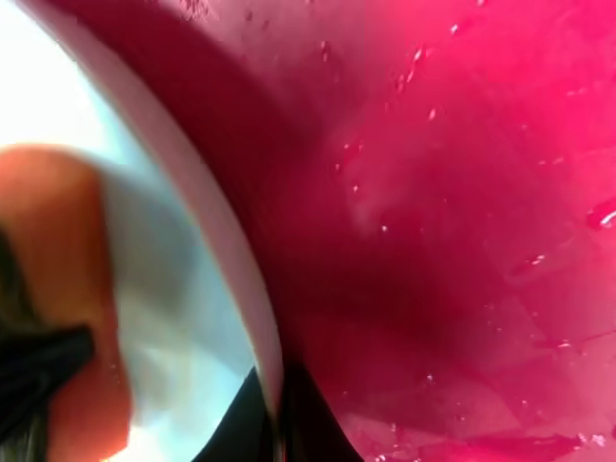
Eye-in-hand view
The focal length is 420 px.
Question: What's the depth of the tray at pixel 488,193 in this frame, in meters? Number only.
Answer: 0.07

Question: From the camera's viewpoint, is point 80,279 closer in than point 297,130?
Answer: No

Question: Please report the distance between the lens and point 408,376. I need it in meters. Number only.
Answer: 0.08

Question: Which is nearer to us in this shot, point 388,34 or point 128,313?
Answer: point 388,34

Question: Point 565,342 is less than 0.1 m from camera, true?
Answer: Yes

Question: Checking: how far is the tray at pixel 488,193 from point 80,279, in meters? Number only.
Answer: 0.09

